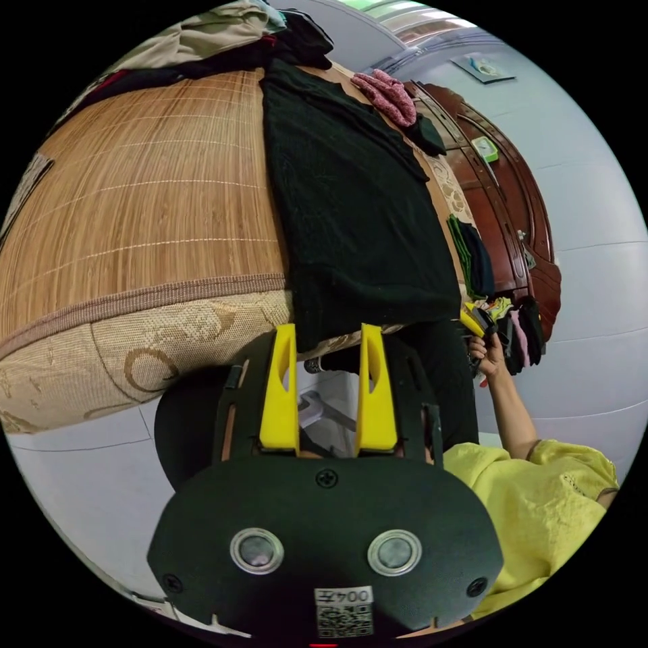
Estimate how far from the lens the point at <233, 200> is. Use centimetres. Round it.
About 15 cm
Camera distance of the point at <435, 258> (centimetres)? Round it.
About 44 cm
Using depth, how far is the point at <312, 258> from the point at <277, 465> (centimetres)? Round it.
About 19 cm
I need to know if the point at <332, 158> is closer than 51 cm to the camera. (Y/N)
Y
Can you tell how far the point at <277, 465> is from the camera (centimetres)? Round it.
About 5 cm
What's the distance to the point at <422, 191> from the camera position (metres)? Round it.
About 0.46 m
